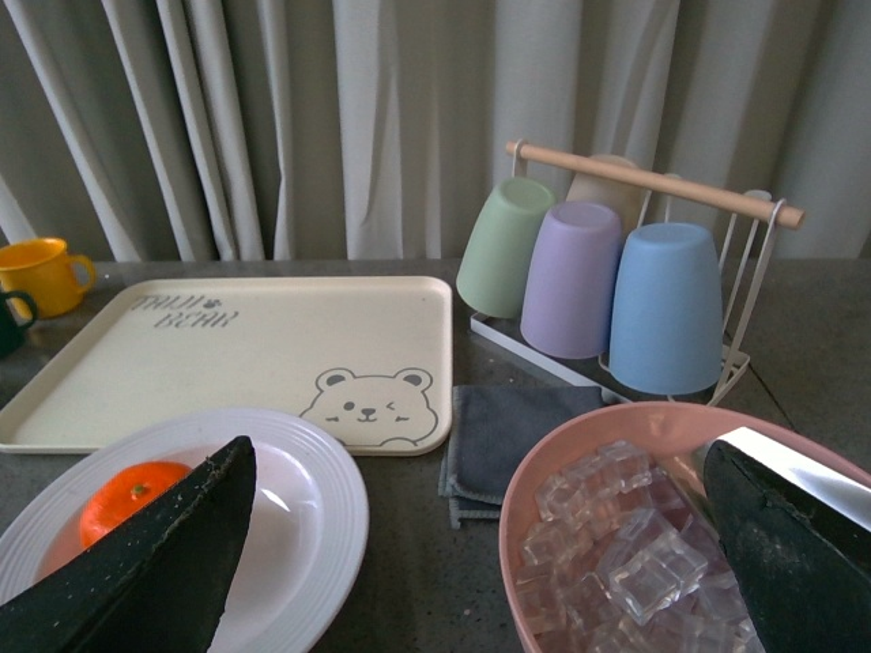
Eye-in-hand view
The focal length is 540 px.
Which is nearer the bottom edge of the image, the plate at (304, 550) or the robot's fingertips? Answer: The plate at (304, 550) is closer to the bottom edge than the robot's fingertips.
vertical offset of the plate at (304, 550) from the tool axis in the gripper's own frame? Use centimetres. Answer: The gripper should go 20.8 centimetres down.
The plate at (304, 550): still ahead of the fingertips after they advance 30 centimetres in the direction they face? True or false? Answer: False.
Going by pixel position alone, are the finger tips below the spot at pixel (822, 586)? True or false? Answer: False.
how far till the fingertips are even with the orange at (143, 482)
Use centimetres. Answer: About 15.2 centimetres along the axis.
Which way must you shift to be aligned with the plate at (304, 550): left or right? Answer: The answer is left.
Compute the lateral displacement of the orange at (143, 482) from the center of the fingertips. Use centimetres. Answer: From here, 18.0 centimetres to the left.
